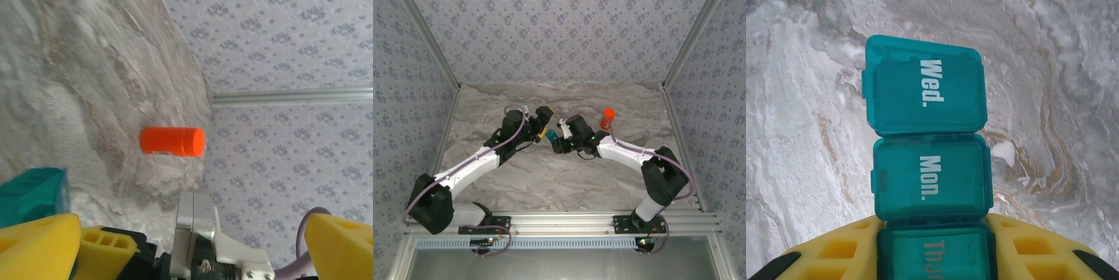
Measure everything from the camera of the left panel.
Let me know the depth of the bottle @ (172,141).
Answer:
39.5 cm.
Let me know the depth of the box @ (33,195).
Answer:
11.9 cm.
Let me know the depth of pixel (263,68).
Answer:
68.3 cm.
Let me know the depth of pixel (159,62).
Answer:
47.9 cm.
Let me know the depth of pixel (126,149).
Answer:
39.0 cm.
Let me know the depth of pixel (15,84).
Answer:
23.0 cm.
